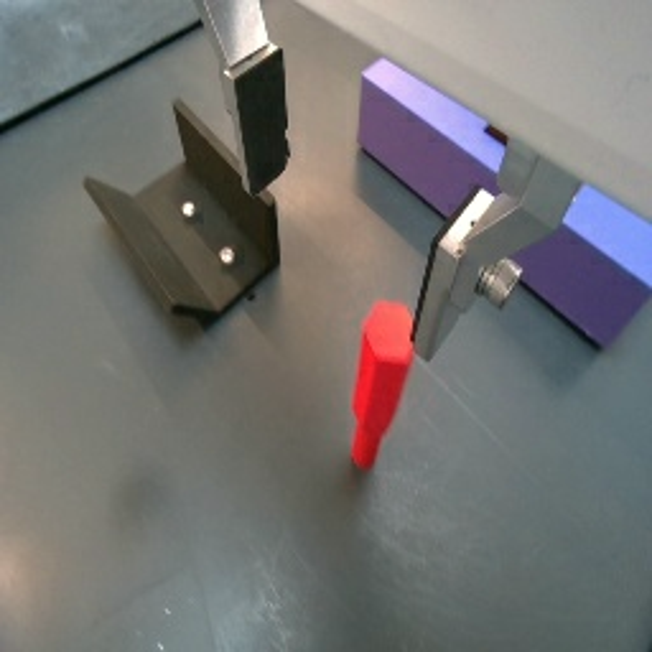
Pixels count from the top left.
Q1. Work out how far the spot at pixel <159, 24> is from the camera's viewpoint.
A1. 42.5 cm

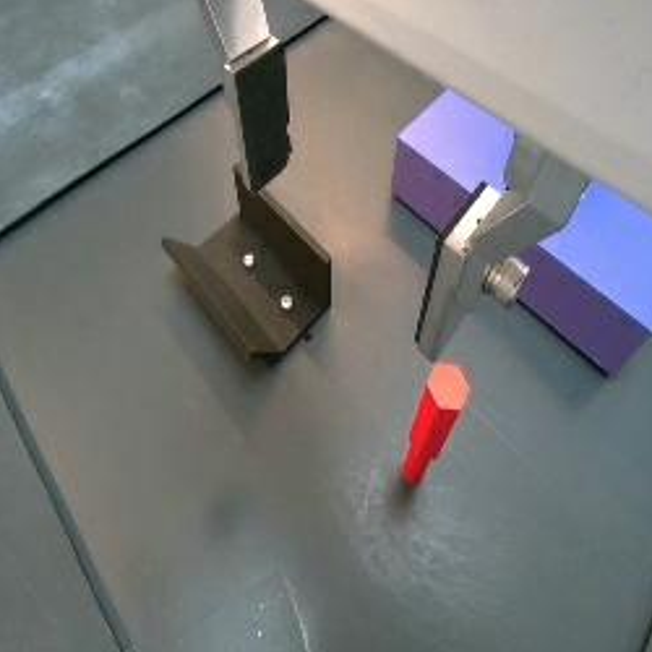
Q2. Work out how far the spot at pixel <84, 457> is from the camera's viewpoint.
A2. 30.0 cm

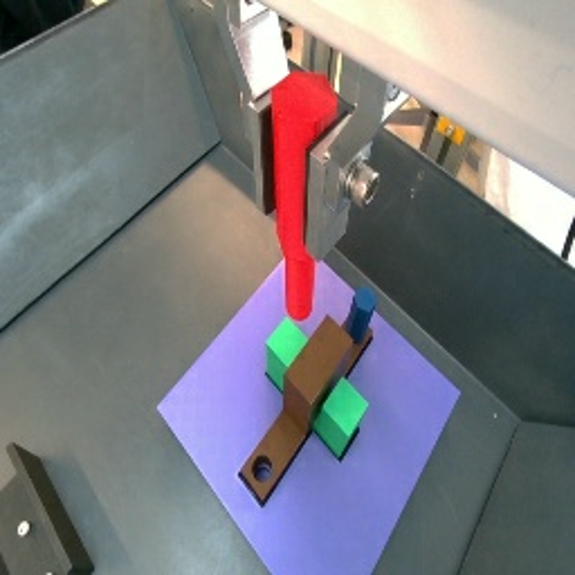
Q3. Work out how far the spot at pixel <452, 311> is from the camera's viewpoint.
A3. 42.7 cm

